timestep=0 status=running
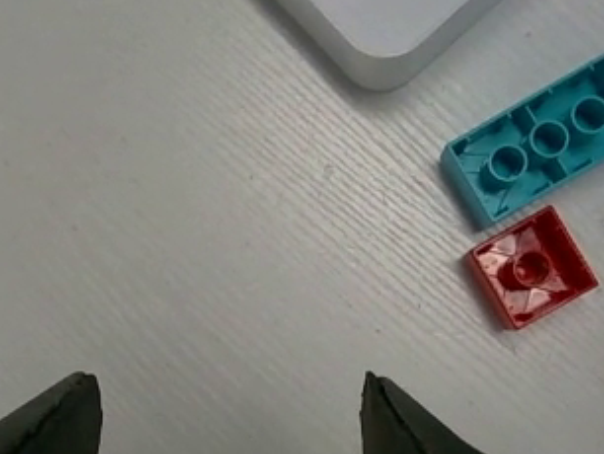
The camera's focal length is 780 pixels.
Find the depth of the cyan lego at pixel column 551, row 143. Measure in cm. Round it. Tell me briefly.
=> That's 28 cm.
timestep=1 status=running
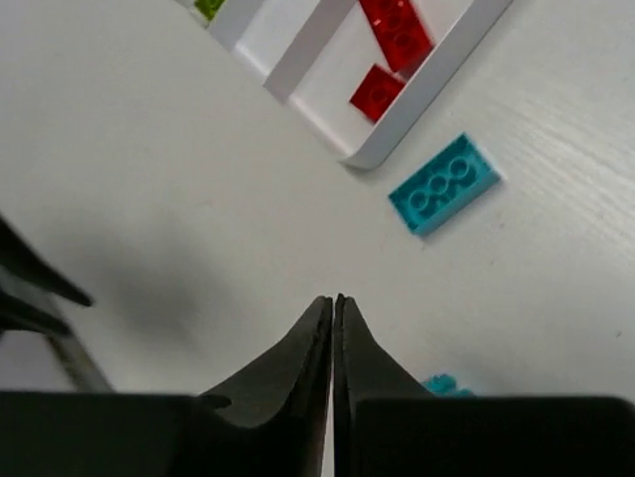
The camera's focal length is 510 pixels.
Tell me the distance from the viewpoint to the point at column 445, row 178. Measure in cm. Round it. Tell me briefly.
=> Roughly 32 cm from the viewpoint.
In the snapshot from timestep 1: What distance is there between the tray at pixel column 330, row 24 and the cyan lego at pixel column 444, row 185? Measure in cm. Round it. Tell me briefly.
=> Around 16 cm.
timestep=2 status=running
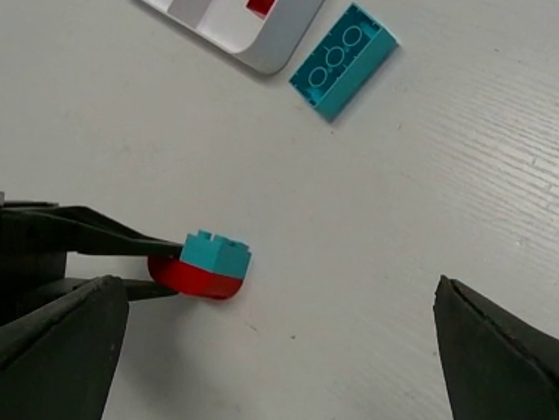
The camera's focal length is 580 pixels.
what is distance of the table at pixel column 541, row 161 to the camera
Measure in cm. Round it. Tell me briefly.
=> That's 30 cm.
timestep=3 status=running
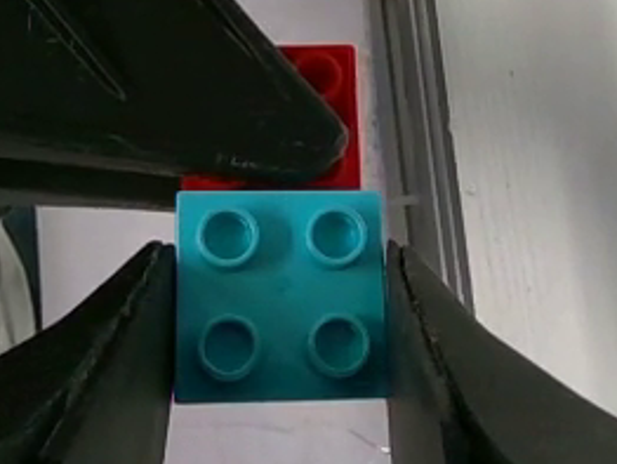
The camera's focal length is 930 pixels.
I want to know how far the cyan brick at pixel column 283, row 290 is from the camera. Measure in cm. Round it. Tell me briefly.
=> It's about 14 cm away.
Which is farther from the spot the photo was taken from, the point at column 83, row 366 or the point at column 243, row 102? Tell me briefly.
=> The point at column 243, row 102 is farther.
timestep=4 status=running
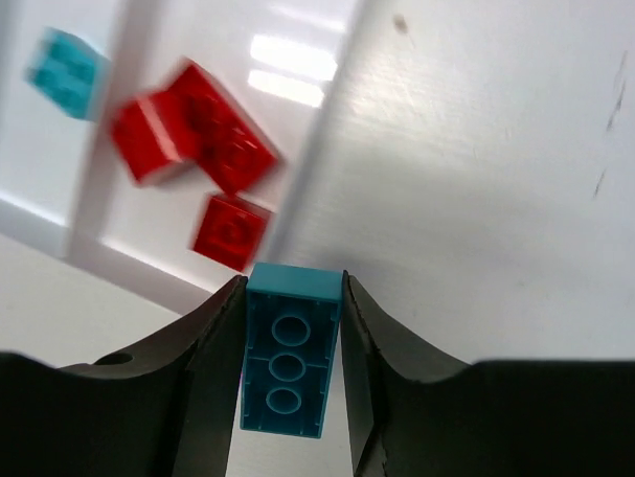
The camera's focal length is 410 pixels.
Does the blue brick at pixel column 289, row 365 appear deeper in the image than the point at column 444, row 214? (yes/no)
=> No.
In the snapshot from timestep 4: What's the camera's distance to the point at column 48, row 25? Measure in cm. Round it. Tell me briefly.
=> The point at column 48, row 25 sits about 22 cm away.
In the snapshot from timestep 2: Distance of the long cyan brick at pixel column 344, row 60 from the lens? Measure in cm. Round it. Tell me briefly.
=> It's roughly 36 cm from the lens.
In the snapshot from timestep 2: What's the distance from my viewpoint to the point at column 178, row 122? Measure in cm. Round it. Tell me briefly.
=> 46 cm or so.
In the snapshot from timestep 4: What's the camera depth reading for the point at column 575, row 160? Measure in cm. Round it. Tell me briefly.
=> It's about 20 cm away.
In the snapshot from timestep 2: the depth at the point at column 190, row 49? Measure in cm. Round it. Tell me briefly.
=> I'd estimate 47 cm.
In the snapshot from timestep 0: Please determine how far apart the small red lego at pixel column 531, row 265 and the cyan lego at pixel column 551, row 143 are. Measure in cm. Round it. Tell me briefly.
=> Best guess: 4 cm.
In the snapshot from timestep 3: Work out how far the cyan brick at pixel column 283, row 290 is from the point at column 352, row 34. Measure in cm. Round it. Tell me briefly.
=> About 26 cm.
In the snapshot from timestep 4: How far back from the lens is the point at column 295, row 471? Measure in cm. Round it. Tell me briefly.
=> The point at column 295, row 471 sits about 27 cm away.
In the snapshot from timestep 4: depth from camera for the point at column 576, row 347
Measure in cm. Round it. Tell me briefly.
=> Approximately 22 cm.
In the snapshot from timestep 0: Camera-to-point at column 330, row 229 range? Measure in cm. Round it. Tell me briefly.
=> It's 29 cm away.
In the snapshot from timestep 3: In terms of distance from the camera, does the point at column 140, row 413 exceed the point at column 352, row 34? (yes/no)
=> No.
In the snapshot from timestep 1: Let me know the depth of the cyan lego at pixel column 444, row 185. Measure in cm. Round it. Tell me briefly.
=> It's about 32 cm away.
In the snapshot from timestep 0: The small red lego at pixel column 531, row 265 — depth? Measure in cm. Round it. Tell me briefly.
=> Estimated at 28 cm.
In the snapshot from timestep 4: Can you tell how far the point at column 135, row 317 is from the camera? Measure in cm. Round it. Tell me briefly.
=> The point at column 135, row 317 sits about 25 cm away.
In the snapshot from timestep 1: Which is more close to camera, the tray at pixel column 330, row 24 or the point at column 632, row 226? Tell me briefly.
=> The point at column 632, row 226 sits closer.
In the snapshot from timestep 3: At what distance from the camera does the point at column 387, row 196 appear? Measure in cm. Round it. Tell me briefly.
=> Estimated at 37 cm.
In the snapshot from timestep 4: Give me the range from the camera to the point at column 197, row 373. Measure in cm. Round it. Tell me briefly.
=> I'd estimate 8 cm.
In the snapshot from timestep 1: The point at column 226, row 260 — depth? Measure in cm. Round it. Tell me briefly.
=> 44 cm from the camera.
